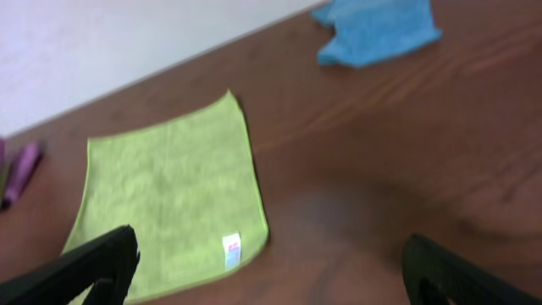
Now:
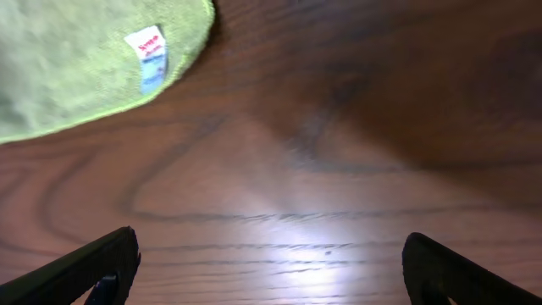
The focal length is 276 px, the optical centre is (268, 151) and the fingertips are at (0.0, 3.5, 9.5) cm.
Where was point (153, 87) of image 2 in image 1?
[232, 265]
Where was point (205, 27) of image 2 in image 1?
[263, 237]
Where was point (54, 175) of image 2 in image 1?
out of view
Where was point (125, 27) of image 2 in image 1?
[220, 235]
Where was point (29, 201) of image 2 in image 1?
out of view
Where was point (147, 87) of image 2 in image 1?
[228, 265]
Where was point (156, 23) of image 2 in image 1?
[238, 231]
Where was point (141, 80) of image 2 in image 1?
[224, 262]
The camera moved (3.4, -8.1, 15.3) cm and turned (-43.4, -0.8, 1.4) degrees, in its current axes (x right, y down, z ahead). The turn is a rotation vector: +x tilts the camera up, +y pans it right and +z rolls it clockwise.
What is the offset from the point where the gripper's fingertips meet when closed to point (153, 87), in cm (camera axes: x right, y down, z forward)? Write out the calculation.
Match in image 1: (232, 265)
Lens distortion: small
With the camera's turn undone = (232, 265) rotated by (43.4, 0.8, -1.4) degrees = (237, 46)
Parallax in x = 237 − 153 = 84 px
Pixels from centre = 237 − 268 = -31 px
Depth = (focal length × move right − pixels from centre × move ahead) / parallax = (276 × 3.4 − (-31) × 15.3) / 84 = (938.4 − (-474.3)) / 84 = 1412.7 / 84 = 16.8 cm
Right of the camera = (x − centre x) × depth / focal length = (153 − 268) × 16.8 / 276 = -7.0 cm
Down from the camera = (y − centre y) × depth / focal length = (87 − 151) × 16.8 / 276 = -3.9 cm
From the fingertips = (right, down, depth) − fingertips = (-7.0, -3.9, 16.8) − (0.0, 3.5, 9.5) = (-7.0, -7.4, 7.3) cm
Would closing now pinch that exact spot? no
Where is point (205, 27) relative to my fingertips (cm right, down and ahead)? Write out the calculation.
Match in image 1: (263, 237)
Lens distortion: small
With the camera's turn undone = (263, 237) rotated by (43.4, 0.8, -1.4) degrees = (266, 16)
Parallax in x = 266 − 205 = 61 px
Pixels from centre = 266 − 268 = -2 px
Depth = (focal length × move right − pixels from centre × move ahead) / parallax = (276 × 3.4 − (-2) × 15.3) / 61 = (938.4 − (-30.6)) / 61 = 969 / 61 = 15.9 cm
Right of the camera = (x − centre x) × depth / focal length = (205 − 268) × 15.9 / 276 = -3.6 cm
Down from the camera = (y − centre y) × depth / focal length = (27 − 151) × 15.9 / 276 = -7.1 cm
From the fingertips = (right, down, depth) − fingertips = (-3.6, -7.1, 15.9) − (0.0, 3.5, 9.5) = (-3.6, -10.6, 6.4) cm
Would closing now pinch that exact spot? no
